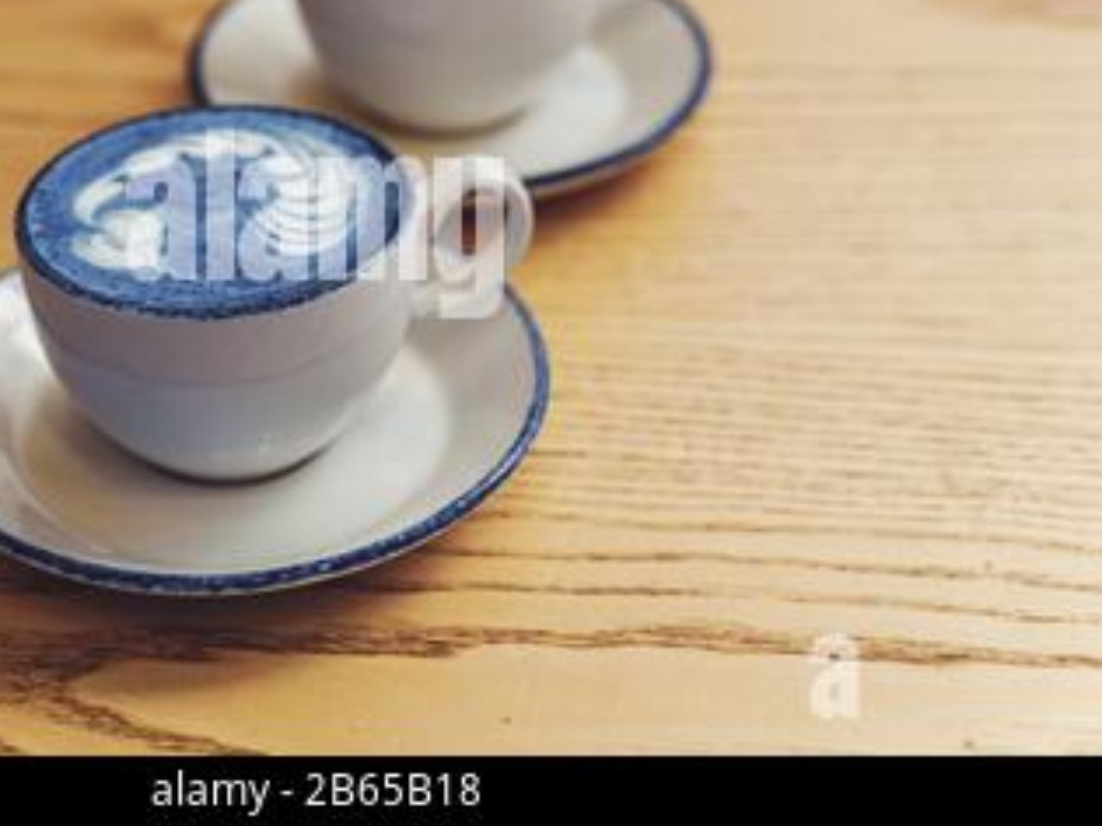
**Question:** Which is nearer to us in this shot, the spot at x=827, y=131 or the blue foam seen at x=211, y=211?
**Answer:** the blue foam seen at x=211, y=211

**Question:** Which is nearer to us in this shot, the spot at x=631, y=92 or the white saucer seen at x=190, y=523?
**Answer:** the white saucer seen at x=190, y=523

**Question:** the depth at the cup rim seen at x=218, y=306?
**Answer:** 74.1 centimeters

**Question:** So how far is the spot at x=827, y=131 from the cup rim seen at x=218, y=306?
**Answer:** 26.6 centimeters

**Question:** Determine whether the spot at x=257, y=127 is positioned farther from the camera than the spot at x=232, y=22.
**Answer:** no

